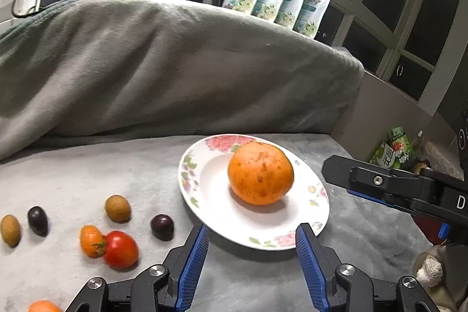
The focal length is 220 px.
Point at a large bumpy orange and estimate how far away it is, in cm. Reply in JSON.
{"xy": [261, 172], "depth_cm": 22.3}
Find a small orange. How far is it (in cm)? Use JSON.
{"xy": [93, 244], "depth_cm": 13.7}
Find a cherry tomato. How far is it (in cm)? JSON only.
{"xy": [121, 254], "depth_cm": 13.9}
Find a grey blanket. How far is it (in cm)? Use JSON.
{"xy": [109, 66], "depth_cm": 18.9}
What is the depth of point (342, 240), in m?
0.247
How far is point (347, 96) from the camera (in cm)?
43.3
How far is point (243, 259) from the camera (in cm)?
19.6
